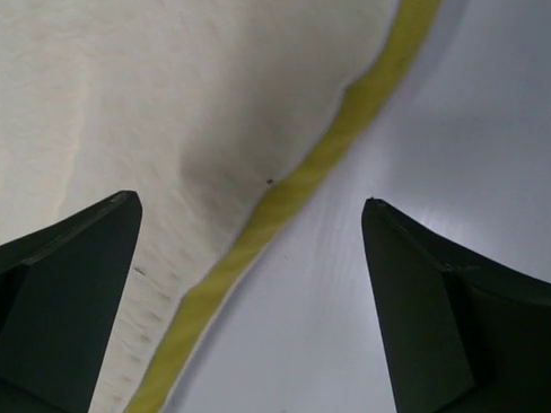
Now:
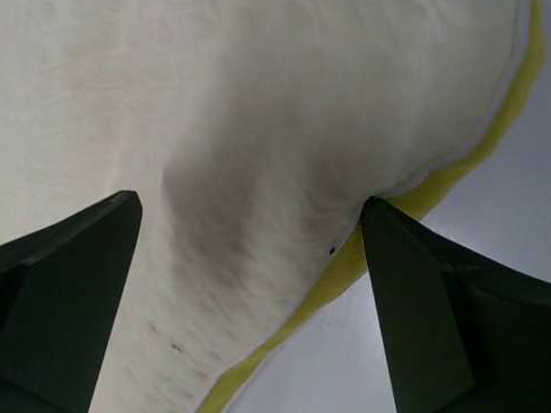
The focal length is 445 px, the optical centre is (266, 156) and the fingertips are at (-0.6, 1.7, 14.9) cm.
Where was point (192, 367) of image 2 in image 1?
[156, 290]
